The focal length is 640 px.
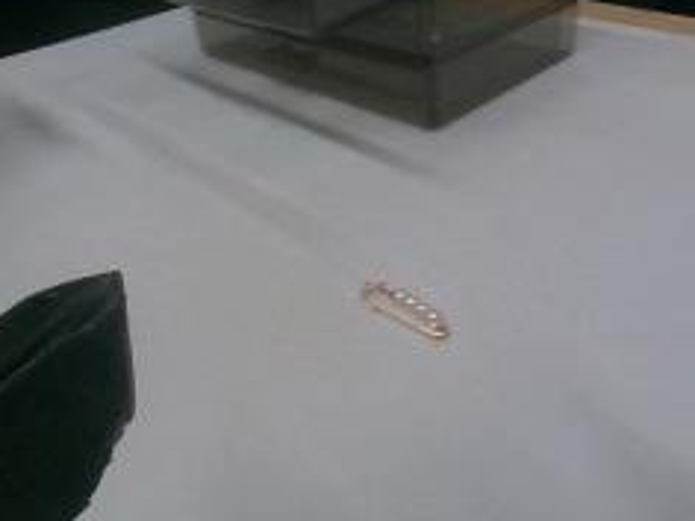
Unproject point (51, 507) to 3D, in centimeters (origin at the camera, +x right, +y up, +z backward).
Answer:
(-3.2, -2.7, -7.1)

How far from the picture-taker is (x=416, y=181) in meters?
0.301

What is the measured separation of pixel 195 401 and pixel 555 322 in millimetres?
122

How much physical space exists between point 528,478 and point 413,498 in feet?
0.103

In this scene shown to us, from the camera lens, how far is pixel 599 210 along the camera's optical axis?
0.869 feet

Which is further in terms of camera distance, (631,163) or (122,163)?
(122,163)

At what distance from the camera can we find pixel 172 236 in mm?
287

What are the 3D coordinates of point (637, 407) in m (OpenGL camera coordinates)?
(0.085, -0.043, -0.183)

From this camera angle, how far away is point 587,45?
1.364 feet

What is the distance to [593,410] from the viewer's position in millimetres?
185

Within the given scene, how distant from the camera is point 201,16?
459 mm

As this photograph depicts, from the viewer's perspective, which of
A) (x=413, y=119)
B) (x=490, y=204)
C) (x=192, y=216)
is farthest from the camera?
(x=413, y=119)

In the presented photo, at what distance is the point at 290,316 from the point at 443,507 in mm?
94

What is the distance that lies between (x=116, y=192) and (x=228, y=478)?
0.628 feet

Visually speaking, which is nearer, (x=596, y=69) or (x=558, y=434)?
(x=558, y=434)

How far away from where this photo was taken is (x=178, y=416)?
20.3 centimetres

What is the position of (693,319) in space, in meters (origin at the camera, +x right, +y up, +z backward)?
(0.116, -0.020, -0.208)

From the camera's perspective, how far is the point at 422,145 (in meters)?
0.330

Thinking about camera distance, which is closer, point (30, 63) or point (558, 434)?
point (558, 434)

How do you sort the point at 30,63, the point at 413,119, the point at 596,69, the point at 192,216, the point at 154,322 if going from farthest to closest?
the point at 30,63 → the point at 596,69 → the point at 413,119 → the point at 192,216 → the point at 154,322

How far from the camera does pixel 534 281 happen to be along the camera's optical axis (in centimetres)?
23.4

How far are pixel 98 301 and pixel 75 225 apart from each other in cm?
24.6
